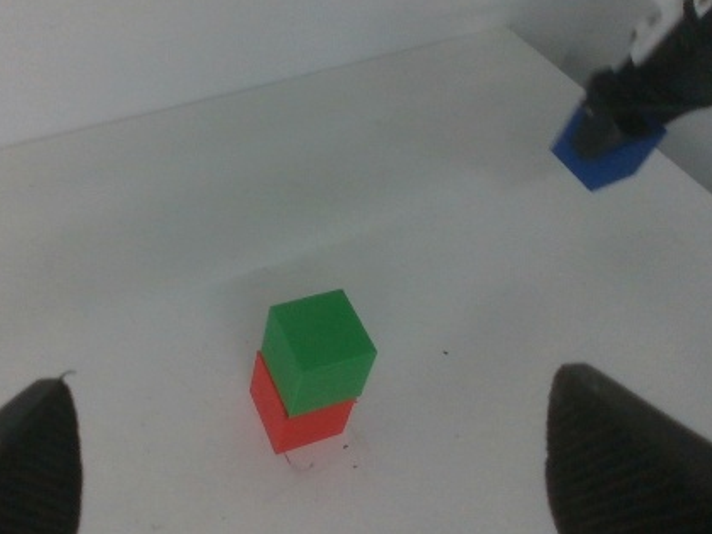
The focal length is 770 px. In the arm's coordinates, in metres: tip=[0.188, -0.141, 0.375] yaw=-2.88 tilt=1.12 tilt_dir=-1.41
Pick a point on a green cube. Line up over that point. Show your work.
Green cube: pixel (318, 351)
Where the gripper would land: below the image
Gap right in the image ≈ 0.064 m
Gap up in the image ≈ 0.196 m
Image right, in the arm's axes = (cos(yaw), sin(yaw)) = (cos(-2.88), sin(-2.88)) = (-0.966, -0.259)
Image up, in the arm's axes = (-sin(yaw), cos(yaw)) = (0.259, -0.966)
Move = gap right × image right + gap up × image up = 0.064 × (-0.966, -0.259) + 0.196 × (0.259, -0.966) = (-0.011, -0.206) m
Goal = tip + move = (0.188, -0.141) + (-0.011, -0.206) = (0.177, -0.347) m
Distance to move = √((-0.011)² + (-0.206)²) = 0.206 m
Lined up before the move (within 0.02 m)? 0.206 ≥ 0.02, so no
